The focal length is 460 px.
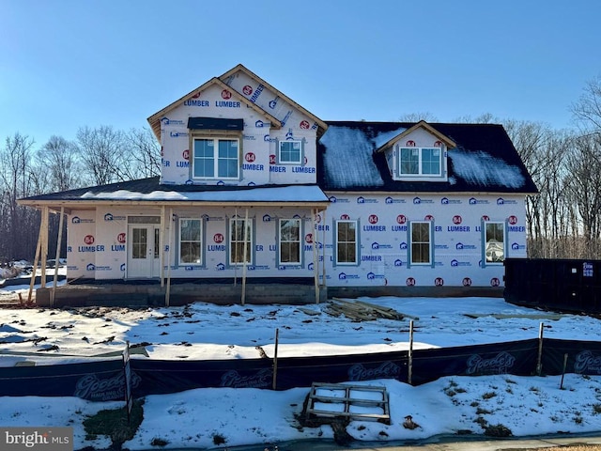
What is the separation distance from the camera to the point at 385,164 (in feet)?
62.4

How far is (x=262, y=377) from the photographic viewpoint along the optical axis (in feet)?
23.8

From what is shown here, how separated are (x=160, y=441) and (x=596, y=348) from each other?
7.74 m

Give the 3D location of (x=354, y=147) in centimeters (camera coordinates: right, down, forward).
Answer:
(233, -335, 1988)

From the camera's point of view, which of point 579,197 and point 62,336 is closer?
point 62,336

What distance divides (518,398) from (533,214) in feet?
144

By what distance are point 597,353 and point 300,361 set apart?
222 inches

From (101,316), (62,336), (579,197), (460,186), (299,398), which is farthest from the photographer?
(579,197)

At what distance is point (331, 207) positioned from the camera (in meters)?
17.8

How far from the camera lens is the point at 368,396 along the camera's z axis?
7.04 meters

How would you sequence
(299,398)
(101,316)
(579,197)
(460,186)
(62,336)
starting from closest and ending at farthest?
(299,398), (62,336), (101,316), (460,186), (579,197)

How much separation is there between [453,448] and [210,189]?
40.4ft

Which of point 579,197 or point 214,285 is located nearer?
point 214,285

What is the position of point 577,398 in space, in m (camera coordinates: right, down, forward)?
(4.70, 2.93, 7.79)

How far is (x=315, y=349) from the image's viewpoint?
906cm

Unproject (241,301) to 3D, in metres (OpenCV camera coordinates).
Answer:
(-1.92, 2.47, 15.02)

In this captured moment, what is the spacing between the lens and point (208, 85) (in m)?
17.0

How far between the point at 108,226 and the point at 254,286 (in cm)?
610

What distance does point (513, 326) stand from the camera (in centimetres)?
1218

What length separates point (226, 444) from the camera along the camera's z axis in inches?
238

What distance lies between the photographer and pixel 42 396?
6379 mm

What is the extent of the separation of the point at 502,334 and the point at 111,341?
8.96 m

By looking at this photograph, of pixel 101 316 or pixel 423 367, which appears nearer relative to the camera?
pixel 423 367
